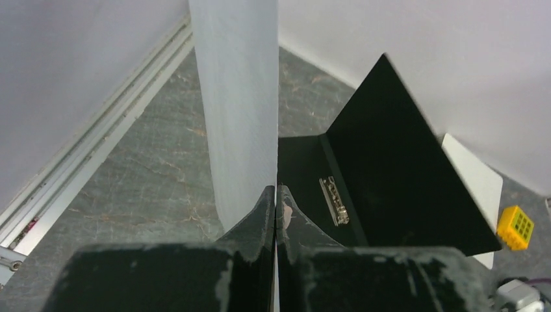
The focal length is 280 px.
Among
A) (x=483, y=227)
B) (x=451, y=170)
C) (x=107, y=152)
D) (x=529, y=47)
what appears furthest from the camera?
(x=529, y=47)

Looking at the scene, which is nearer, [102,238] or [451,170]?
[451,170]

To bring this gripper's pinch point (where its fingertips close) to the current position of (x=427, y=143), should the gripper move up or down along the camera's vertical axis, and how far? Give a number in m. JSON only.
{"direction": "up", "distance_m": 0.038}

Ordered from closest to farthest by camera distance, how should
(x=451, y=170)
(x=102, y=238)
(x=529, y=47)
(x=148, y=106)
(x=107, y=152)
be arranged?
(x=451, y=170) < (x=102, y=238) < (x=107, y=152) < (x=148, y=106) < (x=529, y=47)

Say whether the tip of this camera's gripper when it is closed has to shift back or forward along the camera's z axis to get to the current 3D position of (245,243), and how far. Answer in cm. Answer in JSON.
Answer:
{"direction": "back", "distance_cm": 7.2}

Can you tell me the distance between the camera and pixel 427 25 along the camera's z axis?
0.593 m

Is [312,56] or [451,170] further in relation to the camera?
[312,56]

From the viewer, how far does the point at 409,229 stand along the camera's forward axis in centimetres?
43.0

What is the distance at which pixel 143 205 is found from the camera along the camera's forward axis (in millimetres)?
442

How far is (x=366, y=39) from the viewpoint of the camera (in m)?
0.663

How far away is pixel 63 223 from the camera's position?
0.395 meters

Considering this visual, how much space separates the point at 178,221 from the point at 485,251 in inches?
16.63

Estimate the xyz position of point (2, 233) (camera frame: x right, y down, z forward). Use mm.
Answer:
(-379, 105, 382)

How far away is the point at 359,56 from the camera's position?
2.307ft

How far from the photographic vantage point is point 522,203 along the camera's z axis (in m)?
0.799

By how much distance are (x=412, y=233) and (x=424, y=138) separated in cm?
14.6

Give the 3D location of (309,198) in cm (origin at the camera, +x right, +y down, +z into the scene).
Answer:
(5.8, 8.2, 55.3)

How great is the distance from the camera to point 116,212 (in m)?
0.424

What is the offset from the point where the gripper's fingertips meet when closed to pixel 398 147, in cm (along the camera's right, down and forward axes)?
(18.9, -3.3, 29.1)

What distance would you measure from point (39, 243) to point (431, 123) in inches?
35.14

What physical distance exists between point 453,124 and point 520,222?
0.297m

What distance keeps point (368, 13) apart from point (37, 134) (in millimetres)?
648

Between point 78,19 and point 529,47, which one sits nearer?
point 78,19

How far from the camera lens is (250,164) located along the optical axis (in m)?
0.172

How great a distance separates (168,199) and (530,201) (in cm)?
99.1

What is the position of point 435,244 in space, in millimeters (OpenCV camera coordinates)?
(215, 121, 386)

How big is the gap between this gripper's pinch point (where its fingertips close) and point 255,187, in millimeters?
25
